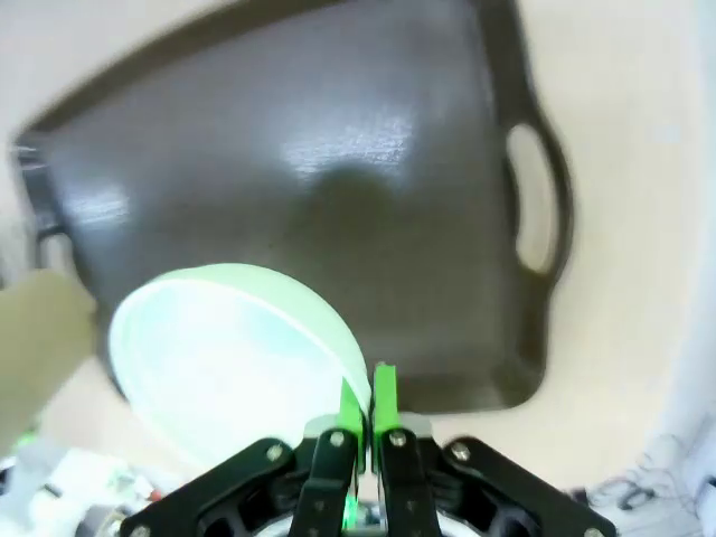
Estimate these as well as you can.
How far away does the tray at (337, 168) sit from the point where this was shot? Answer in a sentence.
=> The camera is separated from the tray at (337, 168) by 23.2 cm.
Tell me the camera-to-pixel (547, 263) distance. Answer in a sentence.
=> In camera coordinates, pixel (547, 263) has a depth of 22.6 cm.
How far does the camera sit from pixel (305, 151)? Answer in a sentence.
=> The z-distance from the camera to pixel (305, 151) is 23.3 cm.
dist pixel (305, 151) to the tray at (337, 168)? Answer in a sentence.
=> The vector from pixel (305, 151) to the tray at (337, 168) has a length of 2.2 cm.
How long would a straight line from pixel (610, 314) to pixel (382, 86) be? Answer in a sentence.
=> The 3D distance between pixel (610, 314) and pixel (382, 86) comes to 20.0 cm.
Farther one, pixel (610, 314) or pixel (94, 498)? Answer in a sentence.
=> From the camera's viewpoint, the farther of pixel (610, 314) and pixel (94, 498) is pixel (94, 498).
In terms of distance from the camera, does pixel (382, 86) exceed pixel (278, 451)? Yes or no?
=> Yes.
